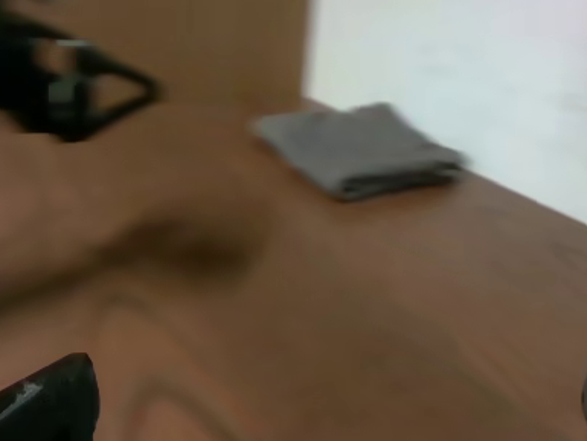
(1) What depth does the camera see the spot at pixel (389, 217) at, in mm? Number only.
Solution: 604
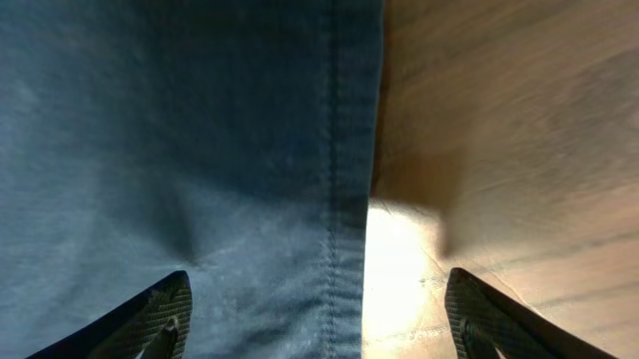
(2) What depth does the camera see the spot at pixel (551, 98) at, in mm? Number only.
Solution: 80
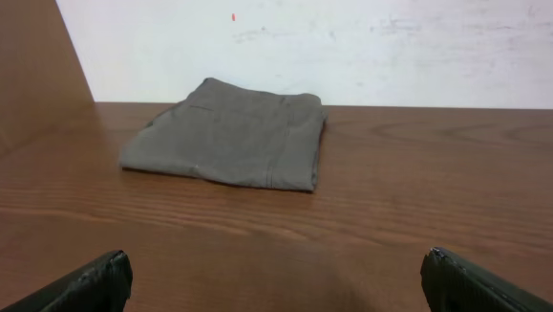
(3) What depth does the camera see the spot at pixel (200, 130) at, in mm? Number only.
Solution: 467
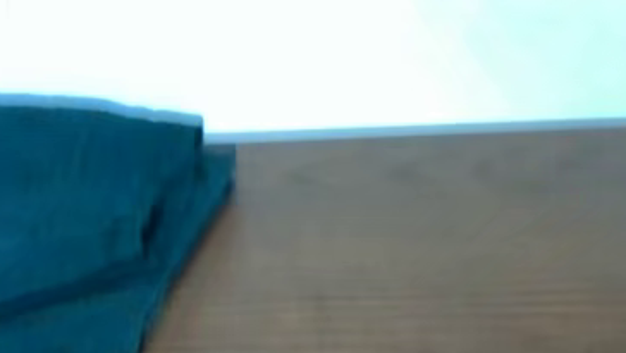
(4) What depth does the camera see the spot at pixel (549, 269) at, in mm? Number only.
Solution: 470
